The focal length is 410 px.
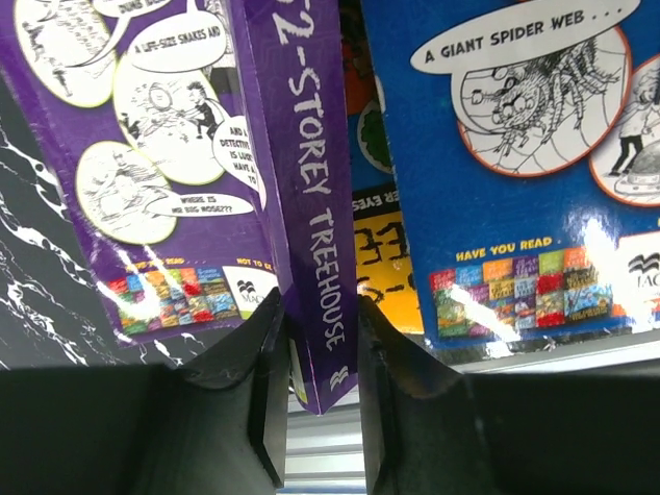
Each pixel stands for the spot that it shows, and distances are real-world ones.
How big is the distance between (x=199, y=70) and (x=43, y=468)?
0.127 meters

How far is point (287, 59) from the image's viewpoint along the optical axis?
84 mm

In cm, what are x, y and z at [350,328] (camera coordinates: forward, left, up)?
(12.5, -0.6, -2.5)

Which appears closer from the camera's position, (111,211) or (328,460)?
(111,211)

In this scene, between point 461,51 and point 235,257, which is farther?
point 235,257

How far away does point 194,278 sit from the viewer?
0.182m

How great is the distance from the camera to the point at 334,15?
3.27 inches

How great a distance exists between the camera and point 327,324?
120mm

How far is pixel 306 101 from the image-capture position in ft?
0.293

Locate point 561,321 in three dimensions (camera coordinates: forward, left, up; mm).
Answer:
(125, -73, -23)

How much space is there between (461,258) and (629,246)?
0.045 meters

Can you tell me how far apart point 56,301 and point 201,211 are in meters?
0.217

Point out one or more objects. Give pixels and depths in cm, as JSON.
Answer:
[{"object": "blue book", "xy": [518, 206], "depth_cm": 10.9}, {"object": "purple book", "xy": [310, 184], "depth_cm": 9.9}]

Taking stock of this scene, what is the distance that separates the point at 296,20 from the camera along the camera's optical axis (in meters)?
0.081

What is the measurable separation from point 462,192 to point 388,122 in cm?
2.7

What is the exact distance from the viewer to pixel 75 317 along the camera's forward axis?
0.307 metres

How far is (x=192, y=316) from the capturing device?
0.195 m

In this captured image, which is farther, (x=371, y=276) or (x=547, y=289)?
(x=371, y=276)
